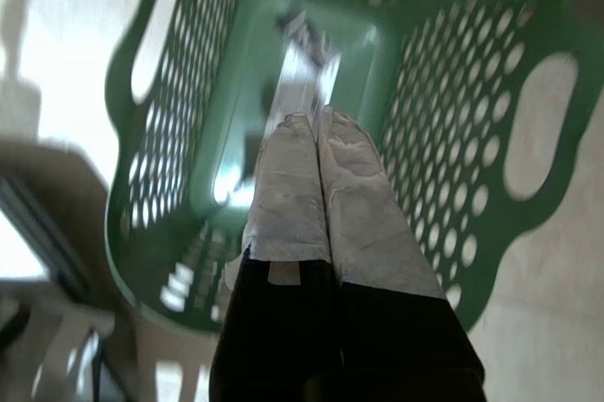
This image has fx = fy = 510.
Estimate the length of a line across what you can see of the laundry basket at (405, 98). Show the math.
Real size ≈ 30.1 cm
Edges: (106, 98), (597, 98)
Size in the image = 597 − 106 = 491 px
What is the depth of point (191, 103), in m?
0.514
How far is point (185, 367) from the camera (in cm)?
63.0
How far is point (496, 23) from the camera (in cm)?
43.4
